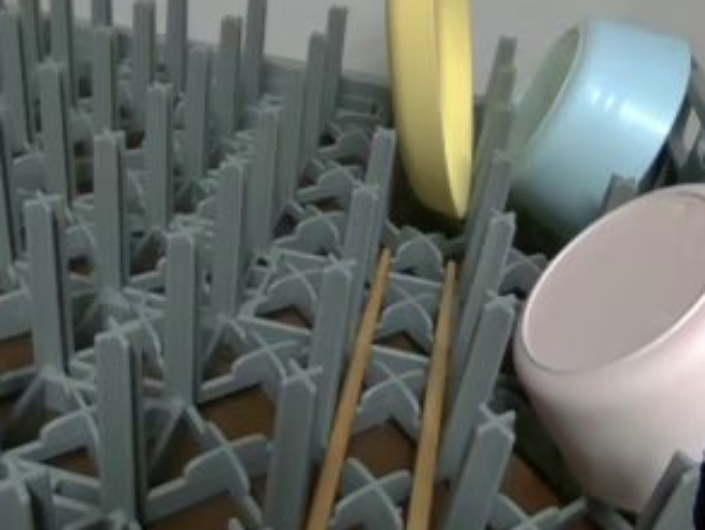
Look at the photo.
Less than 200 mm from the camera: is that where the chopsticks located at <345, 410> is?
No
How far is point <181, 44> from me, looking through this camera?
Around 525 mm.
depth of point <321, 155>
483 mm.
How far is point <3, 307> from me, looking through this camera?
It's roughly 323 mm from the lens.
